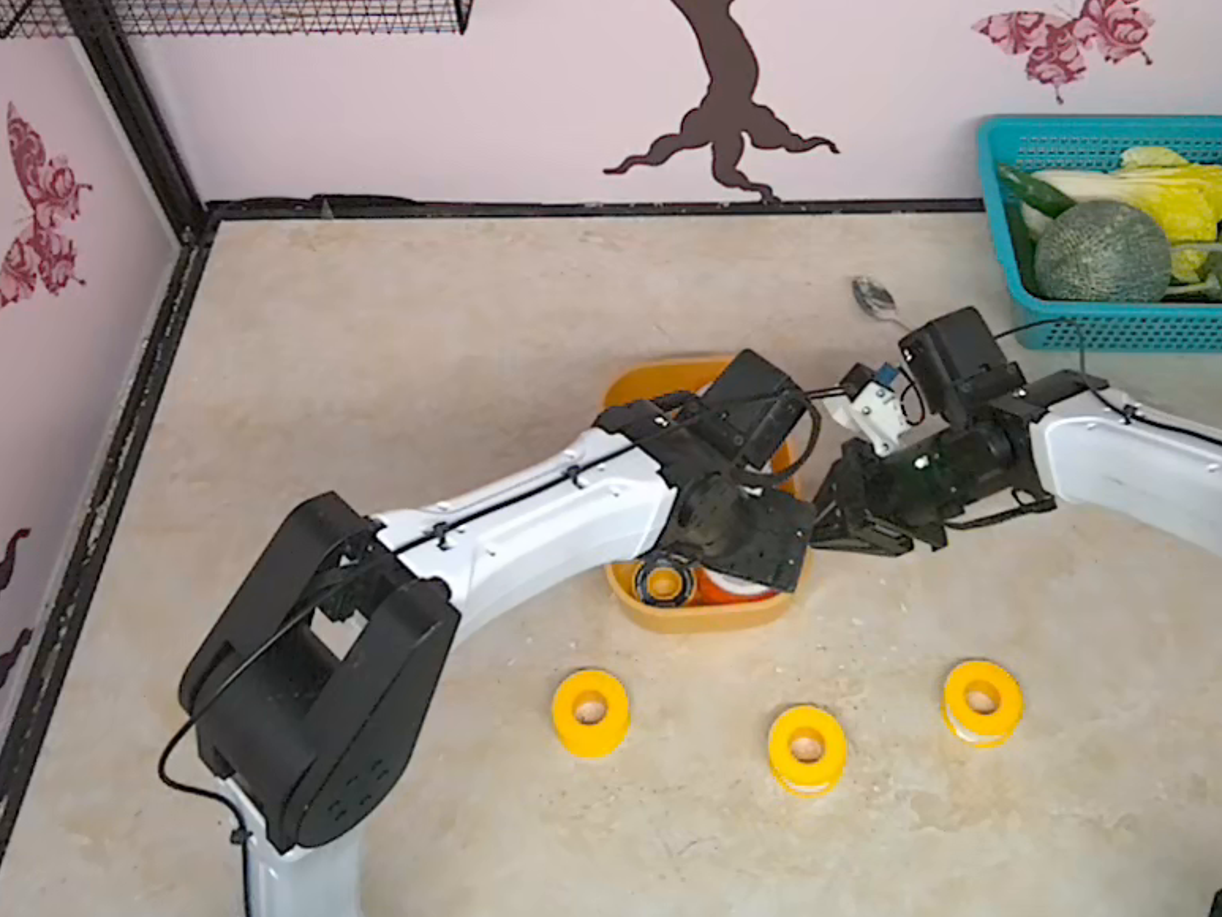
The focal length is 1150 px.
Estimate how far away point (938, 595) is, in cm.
95.1
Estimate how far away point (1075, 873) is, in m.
0.820
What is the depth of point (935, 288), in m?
1.167
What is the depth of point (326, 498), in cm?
52.1
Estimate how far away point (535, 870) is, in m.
0.826
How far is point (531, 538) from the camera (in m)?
0.558
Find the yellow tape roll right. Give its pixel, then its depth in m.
(982, 699), 0.891 m
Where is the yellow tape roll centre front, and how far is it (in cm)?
(821, 775), 84.8 cm
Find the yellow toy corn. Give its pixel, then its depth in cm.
(1191, 203), 110.9 cm
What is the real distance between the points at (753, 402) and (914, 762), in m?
0.342
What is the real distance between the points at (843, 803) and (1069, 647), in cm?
23.0
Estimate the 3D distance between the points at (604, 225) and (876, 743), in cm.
59.3
